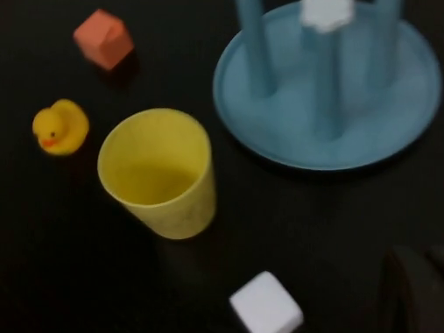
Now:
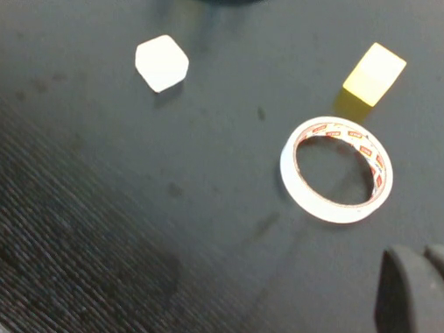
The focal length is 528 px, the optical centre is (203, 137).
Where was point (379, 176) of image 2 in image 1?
out of view
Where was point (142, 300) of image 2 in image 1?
out of view
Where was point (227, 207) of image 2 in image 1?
out of view
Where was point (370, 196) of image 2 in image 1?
out of view
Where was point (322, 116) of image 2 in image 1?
out of view
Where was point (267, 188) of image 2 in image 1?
out of view
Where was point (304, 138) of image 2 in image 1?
out of view
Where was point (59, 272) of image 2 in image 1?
out of view
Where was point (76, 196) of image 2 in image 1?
out of view
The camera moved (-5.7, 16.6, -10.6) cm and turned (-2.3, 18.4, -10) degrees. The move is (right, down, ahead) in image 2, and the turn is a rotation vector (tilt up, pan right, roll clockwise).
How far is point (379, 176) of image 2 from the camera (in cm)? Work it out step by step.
Same point in image 1: out of view, so can't triangulate
Estimated depth ≈ 46.2 cm
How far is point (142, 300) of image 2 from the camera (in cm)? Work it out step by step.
Same point in image 1: out of view, so can't triangulate
Estimated depth ≈ 37.4 cm
